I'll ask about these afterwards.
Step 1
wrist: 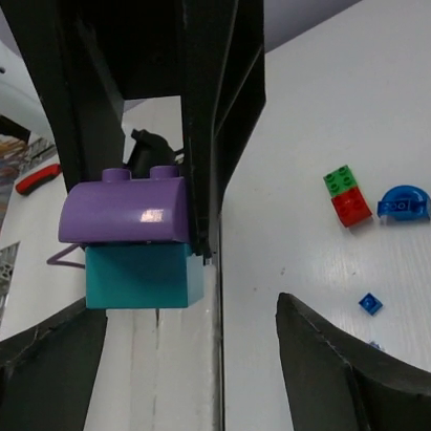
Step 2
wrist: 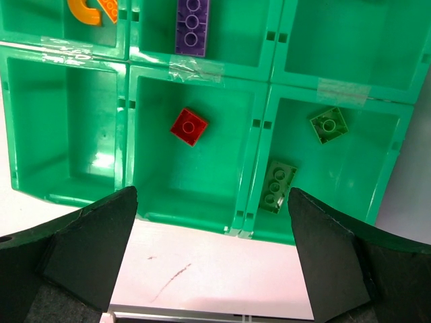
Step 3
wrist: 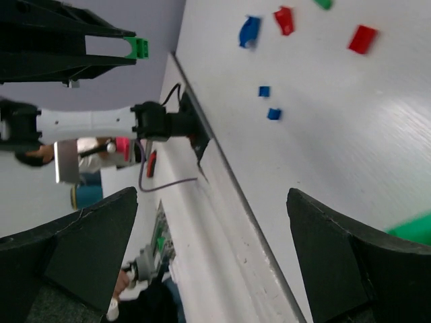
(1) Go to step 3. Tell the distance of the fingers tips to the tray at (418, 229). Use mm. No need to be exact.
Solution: Roughly 128mm.
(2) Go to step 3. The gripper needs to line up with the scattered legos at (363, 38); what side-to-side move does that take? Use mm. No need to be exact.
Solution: 143mm to the right.
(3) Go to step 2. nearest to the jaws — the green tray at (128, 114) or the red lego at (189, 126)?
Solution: The green tray.
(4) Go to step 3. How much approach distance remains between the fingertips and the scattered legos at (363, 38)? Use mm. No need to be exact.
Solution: Roughly 174mm.
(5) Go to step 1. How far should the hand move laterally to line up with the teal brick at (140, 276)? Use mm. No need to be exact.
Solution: 13mm to the left.
